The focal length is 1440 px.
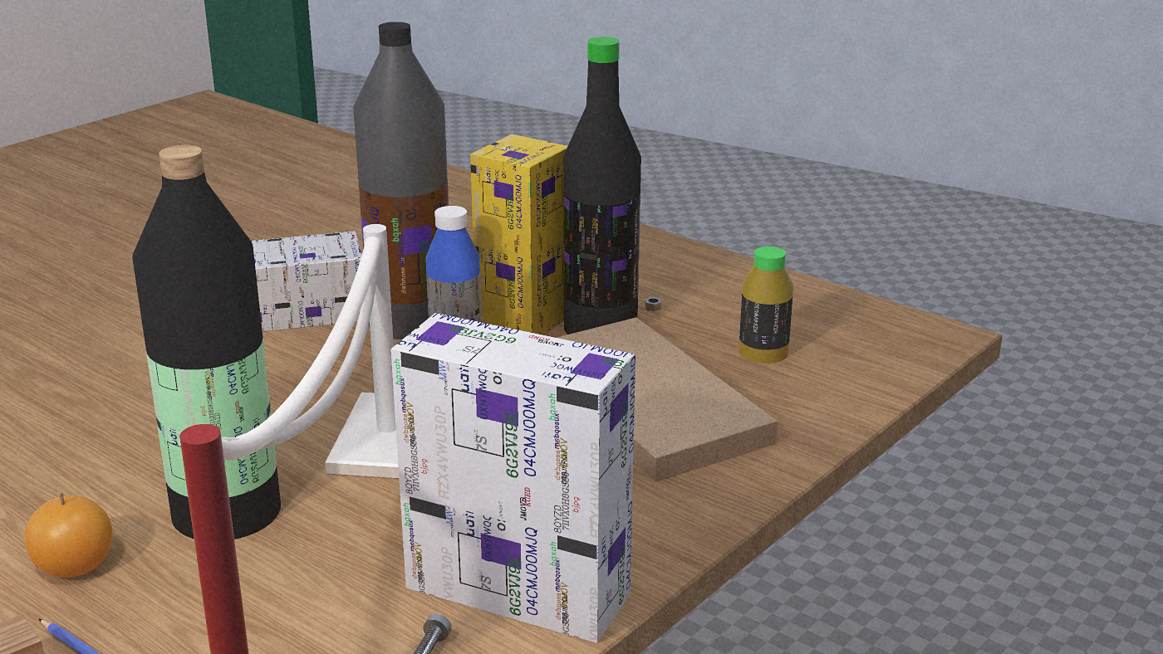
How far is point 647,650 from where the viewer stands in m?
2.254

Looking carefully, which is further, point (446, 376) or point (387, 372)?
point (387, 372)

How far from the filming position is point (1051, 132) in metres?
3.866

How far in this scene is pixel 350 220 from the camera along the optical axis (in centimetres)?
174.2

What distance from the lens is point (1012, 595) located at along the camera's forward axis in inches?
93.78

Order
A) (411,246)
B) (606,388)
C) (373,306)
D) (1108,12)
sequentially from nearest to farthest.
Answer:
(606,388)
(373,306)
(411,246)
(1108,12)

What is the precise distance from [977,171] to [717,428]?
117.24 inches

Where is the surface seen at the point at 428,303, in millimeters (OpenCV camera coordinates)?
(-149, -23, 1393)

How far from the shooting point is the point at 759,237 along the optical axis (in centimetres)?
373.4

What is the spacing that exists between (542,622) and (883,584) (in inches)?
58.27

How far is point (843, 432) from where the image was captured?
1296 mm

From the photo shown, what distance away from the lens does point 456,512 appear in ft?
3.393

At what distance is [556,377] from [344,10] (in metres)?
4.216

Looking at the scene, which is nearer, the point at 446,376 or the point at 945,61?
the point at 446,376

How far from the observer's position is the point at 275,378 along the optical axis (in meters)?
1.385

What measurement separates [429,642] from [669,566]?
0.681 ft

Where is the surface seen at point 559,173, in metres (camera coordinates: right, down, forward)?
(-0.022, -0.152, 1.417)
